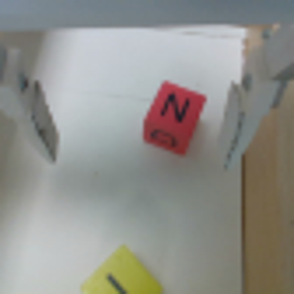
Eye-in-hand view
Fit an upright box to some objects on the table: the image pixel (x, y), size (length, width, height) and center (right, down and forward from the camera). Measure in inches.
1. red letter cube: [173, 117], [1.5, 1.3, 1.5], [0.8, -0.7, 10.6] in

